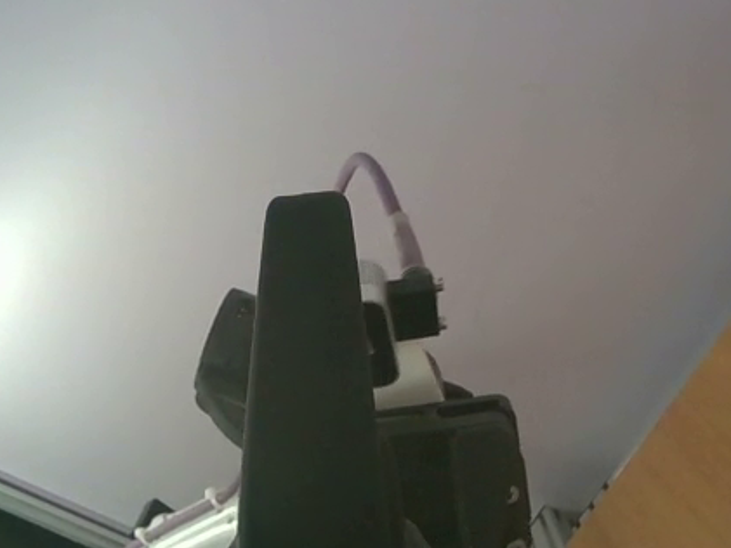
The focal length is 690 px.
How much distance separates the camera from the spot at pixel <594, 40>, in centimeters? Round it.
71 cm
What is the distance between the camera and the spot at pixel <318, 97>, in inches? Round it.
28 in
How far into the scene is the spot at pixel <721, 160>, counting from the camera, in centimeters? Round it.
74 cm
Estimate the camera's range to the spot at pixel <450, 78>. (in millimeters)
712 mm
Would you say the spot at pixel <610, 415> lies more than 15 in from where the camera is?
Yes
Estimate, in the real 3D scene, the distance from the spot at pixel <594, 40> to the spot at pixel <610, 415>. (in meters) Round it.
0.42 m
